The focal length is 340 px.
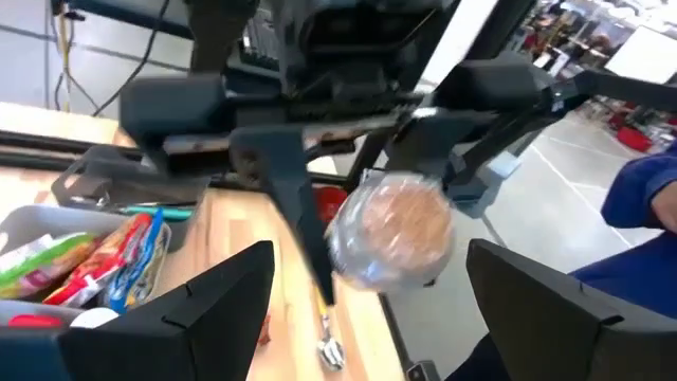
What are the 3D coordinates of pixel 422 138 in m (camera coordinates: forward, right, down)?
(0.160, 0.038, -0.026)

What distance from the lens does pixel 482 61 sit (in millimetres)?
162

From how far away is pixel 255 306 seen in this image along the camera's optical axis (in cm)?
8.9

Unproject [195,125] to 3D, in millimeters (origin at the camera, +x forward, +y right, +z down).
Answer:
(132, -56, -26)

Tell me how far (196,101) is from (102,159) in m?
0.59

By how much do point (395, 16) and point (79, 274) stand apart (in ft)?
1.50

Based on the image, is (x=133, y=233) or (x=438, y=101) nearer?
(x=438, y=101)

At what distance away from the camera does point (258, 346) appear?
511 millimetres

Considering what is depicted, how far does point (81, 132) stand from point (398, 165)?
2.446ft

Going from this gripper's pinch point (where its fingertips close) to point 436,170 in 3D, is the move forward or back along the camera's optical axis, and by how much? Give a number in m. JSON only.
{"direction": "forward", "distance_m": 0.052}

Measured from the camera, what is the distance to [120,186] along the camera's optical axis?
62.2 centimetres

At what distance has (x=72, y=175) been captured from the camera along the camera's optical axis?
0.55m

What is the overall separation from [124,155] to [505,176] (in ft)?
4.51

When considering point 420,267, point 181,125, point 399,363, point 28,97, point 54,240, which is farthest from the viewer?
point 28,97

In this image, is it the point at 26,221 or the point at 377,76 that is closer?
the point at 377,76

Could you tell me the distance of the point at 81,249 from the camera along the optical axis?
40.5 centimetres

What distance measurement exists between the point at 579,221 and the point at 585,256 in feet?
1.71

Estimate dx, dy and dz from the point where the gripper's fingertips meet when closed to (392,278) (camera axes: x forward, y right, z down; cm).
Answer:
(0.4, 0.7, 0.9)

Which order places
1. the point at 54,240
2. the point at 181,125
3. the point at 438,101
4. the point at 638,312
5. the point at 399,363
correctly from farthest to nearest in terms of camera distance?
1. the point at 399,363
2. the point at 54,240
3. the point at 438,101
4. the point at 181,125
5. the point at 638,312

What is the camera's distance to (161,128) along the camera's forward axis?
12.8 centimetres

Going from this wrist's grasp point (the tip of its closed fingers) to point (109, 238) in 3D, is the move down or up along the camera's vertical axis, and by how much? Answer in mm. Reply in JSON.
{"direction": "down", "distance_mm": 38}

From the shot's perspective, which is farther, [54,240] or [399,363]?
[399,363]

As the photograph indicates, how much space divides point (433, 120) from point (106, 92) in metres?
2.48

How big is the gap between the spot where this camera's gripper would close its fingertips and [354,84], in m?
0.08

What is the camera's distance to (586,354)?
0.204ft

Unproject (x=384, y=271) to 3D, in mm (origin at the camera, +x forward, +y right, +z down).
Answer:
(113, 14, 26)

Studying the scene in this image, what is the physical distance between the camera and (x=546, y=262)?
2450mm
